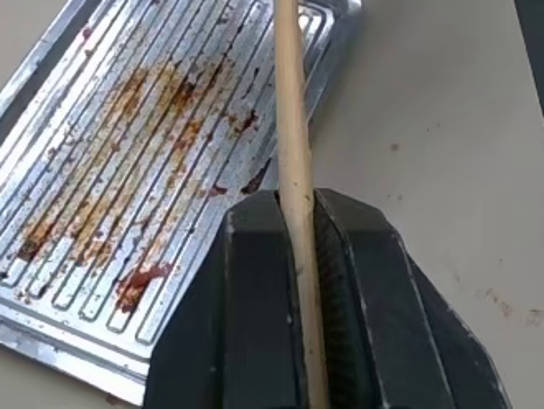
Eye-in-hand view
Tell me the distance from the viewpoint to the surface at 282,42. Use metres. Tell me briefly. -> Looks like 0.131 meters.
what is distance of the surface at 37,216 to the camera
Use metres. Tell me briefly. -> Close to 0.260 meters.
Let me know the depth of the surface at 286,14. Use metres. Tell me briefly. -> Roughly 0.138 meters.
